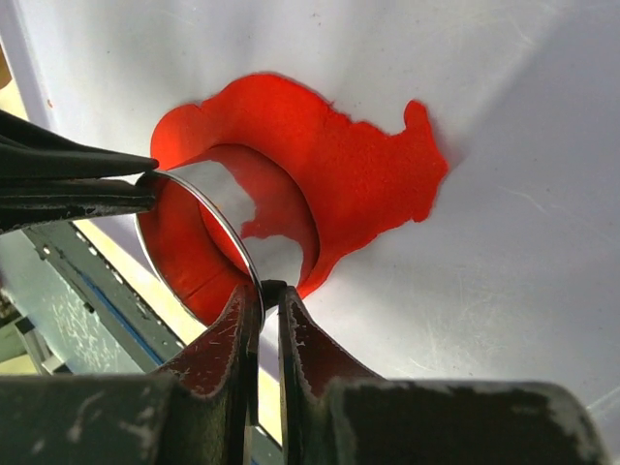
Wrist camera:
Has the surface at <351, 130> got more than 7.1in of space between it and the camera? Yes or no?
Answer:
no
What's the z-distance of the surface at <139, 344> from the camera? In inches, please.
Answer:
Its depth is about 14.2in.
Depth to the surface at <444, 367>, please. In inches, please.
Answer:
The surface at <444, 367> sits about 5.9in away.
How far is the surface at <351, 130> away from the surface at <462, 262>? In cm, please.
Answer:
About 4.9cm.
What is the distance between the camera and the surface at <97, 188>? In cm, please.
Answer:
Looks like 12.7cm.
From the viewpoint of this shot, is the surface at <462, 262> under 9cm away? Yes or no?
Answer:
no
